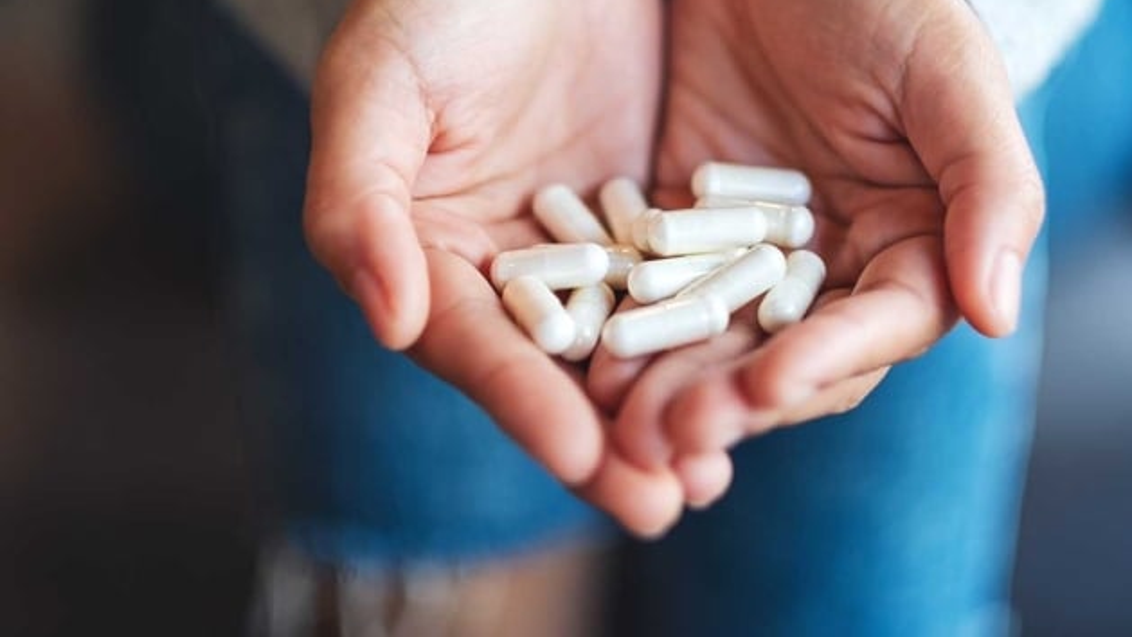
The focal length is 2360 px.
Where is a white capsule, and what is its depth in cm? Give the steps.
Position in the image: (664, 326)
Opposite edges: (603, 339), (727, 314)
Size in pixels = sqrt((727 - 603)^2 + (339 - 314)^2) = 126 px
Actual size: about 2.0 cm
Depth = focal length * actual size / size in pixels = 2360 * 2.0 / 126 = 37.5 cm
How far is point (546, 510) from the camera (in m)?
0.498
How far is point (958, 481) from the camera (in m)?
0.448
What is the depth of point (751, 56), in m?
0.425
